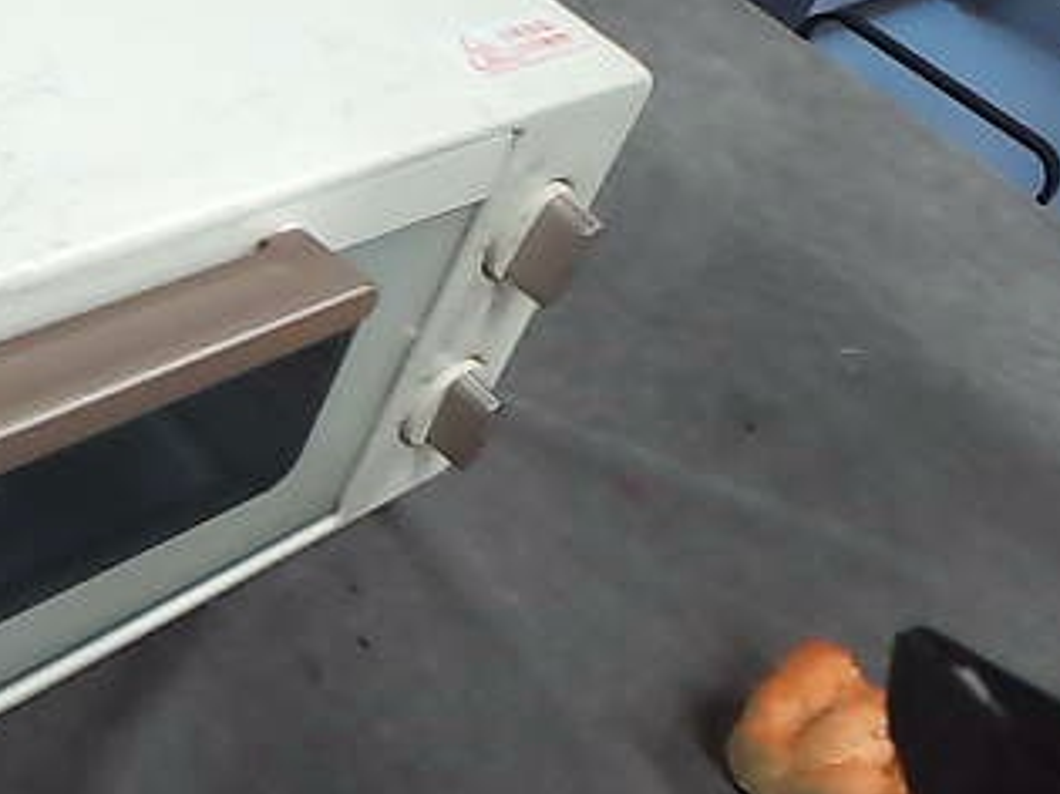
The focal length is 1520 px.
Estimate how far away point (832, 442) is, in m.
0.697
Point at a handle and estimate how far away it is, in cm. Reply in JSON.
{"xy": [75, 375], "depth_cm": 30.2}
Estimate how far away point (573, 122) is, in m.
0.433
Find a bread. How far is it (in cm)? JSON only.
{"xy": [849, 785], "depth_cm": 49.0}
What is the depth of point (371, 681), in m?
0.513
